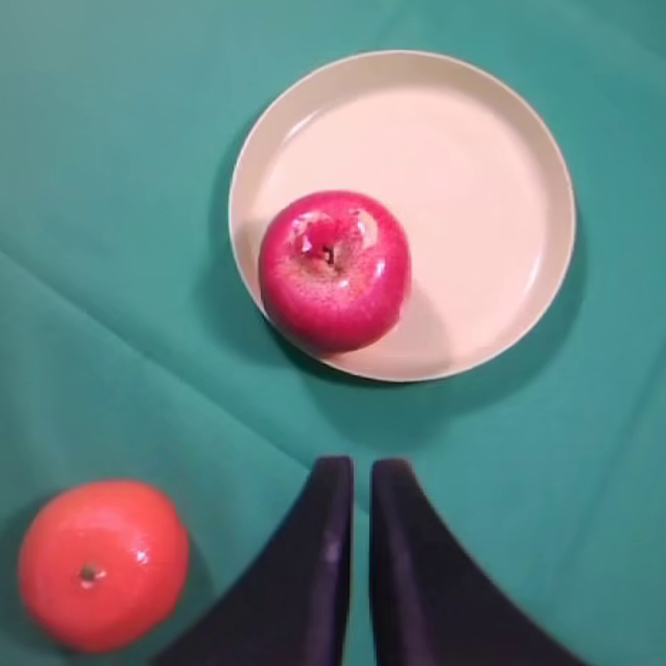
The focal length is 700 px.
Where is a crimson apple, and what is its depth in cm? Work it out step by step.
Pixel: (333, 271)
Edges: (335, 191), (335, 354)
Size in the image = 354 - 191 = 163 px
Actual size ~ 7.6 cm
Distance from the camera = focal length * actual size / size in the image = 700 * 7.6 / 163 = 32.6 cm
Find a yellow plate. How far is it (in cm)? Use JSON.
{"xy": [474, 166], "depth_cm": 39.6}
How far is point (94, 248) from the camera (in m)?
0.39
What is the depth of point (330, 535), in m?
0.09
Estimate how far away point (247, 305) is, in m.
0.38
